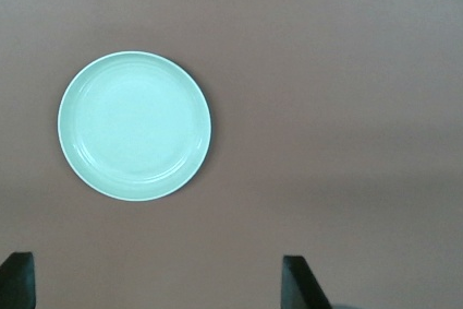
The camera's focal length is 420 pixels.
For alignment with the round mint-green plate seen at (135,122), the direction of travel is left.
